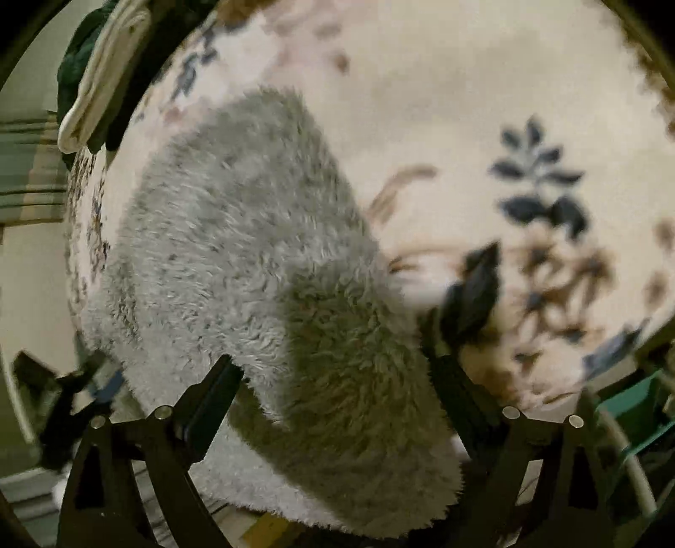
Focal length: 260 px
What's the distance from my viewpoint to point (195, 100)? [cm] I'd estimate 18.0 cm.
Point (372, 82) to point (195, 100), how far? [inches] 7.3 in or so.
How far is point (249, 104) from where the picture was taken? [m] Point (249, 104) sits about 0.154 m away.
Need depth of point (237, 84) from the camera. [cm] Estimated at 15.6 cm.
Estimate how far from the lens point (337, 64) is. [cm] Roughly 12.1 cm.
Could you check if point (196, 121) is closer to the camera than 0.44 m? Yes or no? Yes
